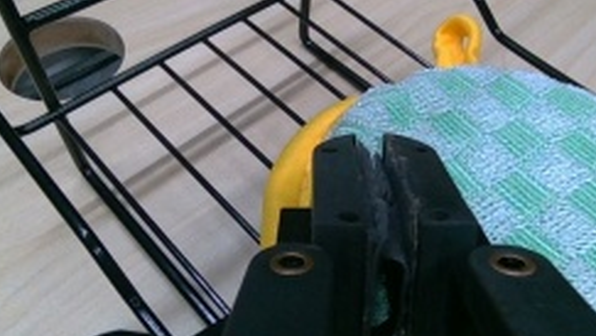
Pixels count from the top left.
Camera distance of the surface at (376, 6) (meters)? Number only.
0.250
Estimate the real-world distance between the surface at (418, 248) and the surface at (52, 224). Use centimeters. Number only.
14.0
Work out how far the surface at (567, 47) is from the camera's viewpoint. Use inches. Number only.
9.4
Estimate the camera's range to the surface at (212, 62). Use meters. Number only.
0.223
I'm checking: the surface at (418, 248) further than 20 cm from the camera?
No.
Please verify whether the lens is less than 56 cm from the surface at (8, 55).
Yes.
